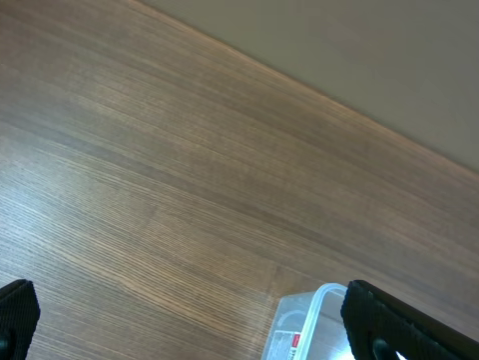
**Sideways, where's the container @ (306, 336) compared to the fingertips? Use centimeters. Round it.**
10 centimeters to the right

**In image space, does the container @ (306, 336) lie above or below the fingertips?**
below

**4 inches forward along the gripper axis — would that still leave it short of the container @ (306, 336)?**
yes

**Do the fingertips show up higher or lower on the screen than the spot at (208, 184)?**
lower

